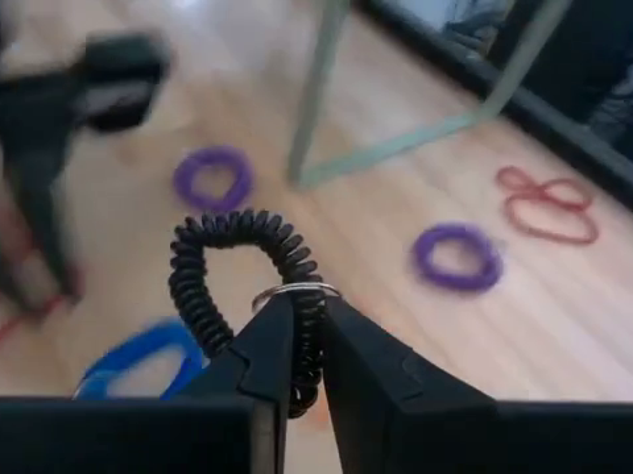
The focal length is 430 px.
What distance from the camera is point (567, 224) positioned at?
1.047ft

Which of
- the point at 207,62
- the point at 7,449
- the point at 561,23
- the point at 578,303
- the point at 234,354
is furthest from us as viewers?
the point at 561,23

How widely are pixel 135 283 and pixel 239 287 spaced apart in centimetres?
5.3

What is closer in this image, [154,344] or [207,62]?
[154,344]

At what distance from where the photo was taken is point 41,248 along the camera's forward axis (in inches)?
5.82

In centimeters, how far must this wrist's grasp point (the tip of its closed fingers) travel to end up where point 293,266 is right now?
1.3

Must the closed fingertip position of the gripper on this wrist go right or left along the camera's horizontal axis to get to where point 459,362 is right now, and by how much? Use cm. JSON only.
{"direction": "right", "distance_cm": 7.3}

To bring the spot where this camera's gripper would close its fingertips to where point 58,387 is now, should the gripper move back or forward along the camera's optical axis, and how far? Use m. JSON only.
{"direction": "forward", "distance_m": 0.058}

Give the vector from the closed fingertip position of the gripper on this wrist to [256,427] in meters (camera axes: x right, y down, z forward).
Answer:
(-0.005, 0.000, -0.067)

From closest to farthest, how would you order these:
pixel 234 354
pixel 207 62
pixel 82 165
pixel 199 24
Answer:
pixel 234 354, pixel 82 165, pixel 207 62, pixel 199 24

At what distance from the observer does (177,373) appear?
182mm

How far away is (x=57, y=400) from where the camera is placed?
0.110 ft

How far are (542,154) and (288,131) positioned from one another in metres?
0.214

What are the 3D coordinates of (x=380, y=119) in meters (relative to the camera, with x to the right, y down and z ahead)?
(0.050, -0.094, 0.349)

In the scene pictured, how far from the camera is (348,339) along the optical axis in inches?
3.18

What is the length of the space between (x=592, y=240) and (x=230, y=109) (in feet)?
0.890

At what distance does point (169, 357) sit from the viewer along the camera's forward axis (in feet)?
0.608

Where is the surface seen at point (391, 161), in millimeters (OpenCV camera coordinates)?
(53, -55, 318)

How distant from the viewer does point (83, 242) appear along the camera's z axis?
21.2 cm

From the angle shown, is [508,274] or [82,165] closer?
[82,165]

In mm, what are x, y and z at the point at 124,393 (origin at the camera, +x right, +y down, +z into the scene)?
(-81, 66, 171)

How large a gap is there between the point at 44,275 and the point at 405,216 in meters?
0.212

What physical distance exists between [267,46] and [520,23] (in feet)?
7.314

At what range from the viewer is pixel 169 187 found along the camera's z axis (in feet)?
0.823

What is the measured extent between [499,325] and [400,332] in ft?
0.198

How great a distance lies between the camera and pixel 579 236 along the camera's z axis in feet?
1.029
